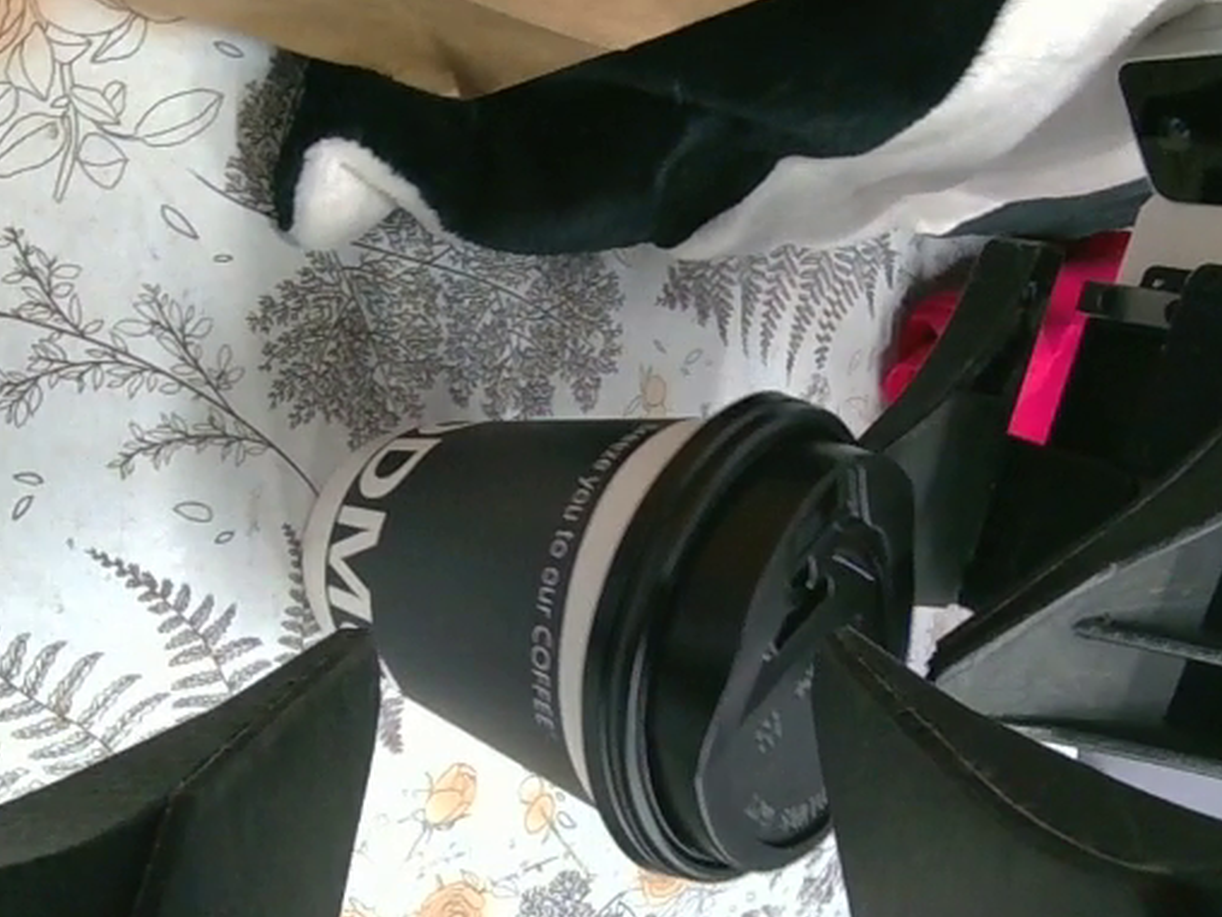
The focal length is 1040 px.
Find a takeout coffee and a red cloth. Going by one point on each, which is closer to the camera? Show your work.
Takeout coffee: at (597, 571), depth ≈ 17.1 cm
Red cloth: at (1093, 258), depth ≈ 47.8 cm
Compare the depths: 17.1 < 47.8
Closer to the camera: takeout coffee
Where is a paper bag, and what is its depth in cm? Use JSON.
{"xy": [463, 6], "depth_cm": 17.8}
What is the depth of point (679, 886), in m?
0.380
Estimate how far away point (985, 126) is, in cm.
24.8
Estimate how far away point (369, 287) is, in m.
0.244
